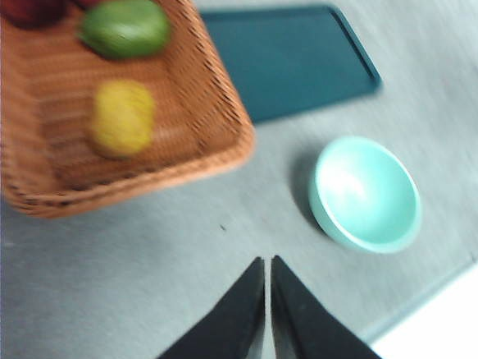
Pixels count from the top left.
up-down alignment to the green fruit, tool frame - 8.1 centimeters up.
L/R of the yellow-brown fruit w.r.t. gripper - Left.
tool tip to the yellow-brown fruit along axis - 19.6 centimeters.
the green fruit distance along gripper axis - 26.0 centimeters.
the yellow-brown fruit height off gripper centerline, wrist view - 1.1 centimeters up.
